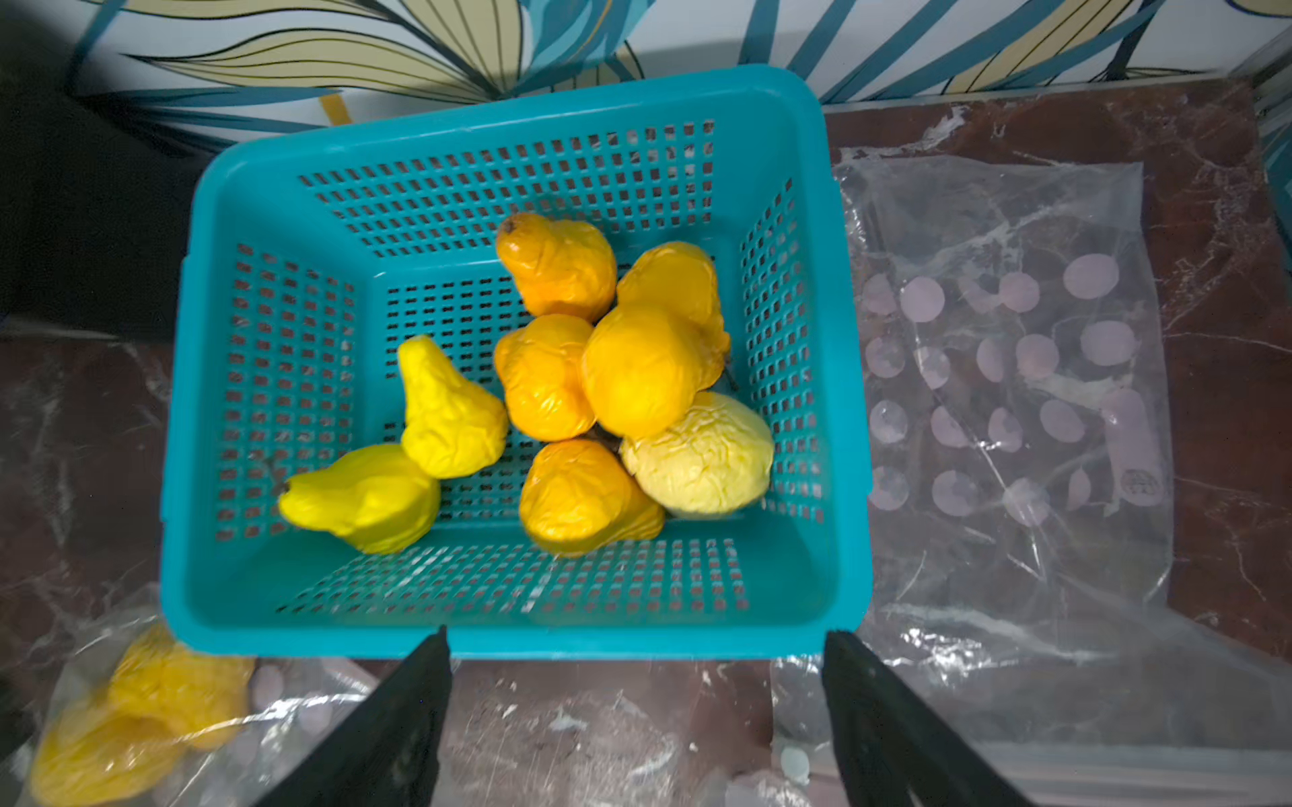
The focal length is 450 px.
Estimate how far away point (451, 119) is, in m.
0.25
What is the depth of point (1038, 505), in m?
0.28
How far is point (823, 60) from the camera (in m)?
0.32
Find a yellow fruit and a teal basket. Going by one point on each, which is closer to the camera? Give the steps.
Yellow fruit: pixel (585, 506), depth ≈ 24.8 cm
Teal basket: pixel (343, 259), depth ≈ 33.3 cm
Compare the depths: 24.8 < 33.3
Closer to the camera: yellow fruit
